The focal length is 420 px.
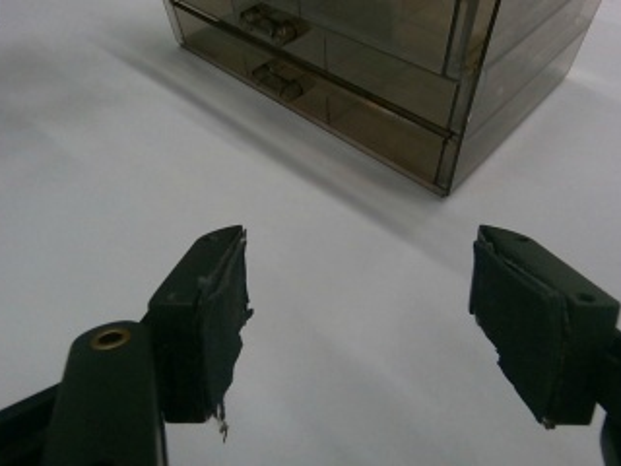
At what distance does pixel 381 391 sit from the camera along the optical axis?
0.155 m

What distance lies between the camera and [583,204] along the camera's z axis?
196 mm

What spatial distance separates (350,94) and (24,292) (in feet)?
0.590

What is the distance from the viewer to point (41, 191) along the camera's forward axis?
0.772 feet

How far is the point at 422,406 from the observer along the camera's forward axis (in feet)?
0.495

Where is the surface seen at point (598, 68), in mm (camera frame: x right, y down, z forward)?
(181, -103, 257)

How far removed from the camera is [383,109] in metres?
0.196

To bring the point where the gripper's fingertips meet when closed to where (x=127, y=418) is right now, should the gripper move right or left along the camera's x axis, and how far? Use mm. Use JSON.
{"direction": "left", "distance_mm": 35}

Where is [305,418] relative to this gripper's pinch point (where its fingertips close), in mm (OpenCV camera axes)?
(-14, 59, 41)

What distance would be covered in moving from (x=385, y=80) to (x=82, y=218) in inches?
6.54

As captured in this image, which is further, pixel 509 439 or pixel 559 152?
pixel 559 152

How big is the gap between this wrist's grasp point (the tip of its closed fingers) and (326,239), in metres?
0.086

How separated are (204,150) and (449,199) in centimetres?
13.7

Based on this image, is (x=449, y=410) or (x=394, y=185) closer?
(x=449, y=410)

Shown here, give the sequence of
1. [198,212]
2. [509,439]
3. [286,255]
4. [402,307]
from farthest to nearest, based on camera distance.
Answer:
[198,212] → [286,255] → [402,307] → [509,439]

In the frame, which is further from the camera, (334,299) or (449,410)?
(334,299)

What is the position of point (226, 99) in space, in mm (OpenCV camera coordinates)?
(-53, -84, 269)

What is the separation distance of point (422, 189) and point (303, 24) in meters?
0.098

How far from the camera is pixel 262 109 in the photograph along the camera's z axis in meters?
0.260

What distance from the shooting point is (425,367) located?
0.159 metres

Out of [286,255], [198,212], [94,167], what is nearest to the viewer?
[286,255]

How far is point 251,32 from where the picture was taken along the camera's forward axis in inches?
9.28

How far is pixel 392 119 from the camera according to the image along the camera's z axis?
19.6 centimetres

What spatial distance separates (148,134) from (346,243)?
0.472 feet

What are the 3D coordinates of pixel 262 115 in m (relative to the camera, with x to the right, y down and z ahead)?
(-0.029, -0.071, 0.257)

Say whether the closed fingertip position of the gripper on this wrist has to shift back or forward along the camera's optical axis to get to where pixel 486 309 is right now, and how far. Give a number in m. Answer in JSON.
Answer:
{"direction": "back", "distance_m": 0.019}

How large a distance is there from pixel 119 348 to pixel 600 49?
12.99 inches
